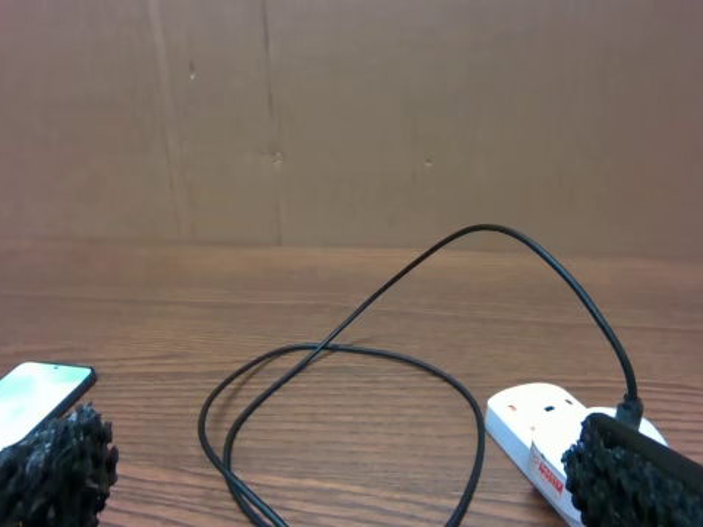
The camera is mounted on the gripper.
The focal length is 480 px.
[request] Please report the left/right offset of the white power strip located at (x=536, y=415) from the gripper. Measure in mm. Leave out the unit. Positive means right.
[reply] 125
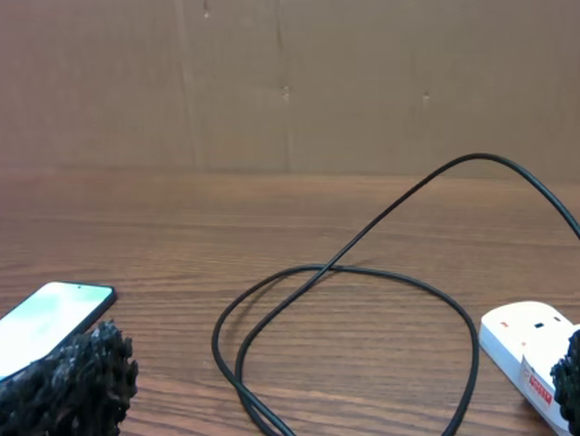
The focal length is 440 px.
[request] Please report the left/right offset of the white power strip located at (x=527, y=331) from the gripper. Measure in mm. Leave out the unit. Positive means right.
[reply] 125
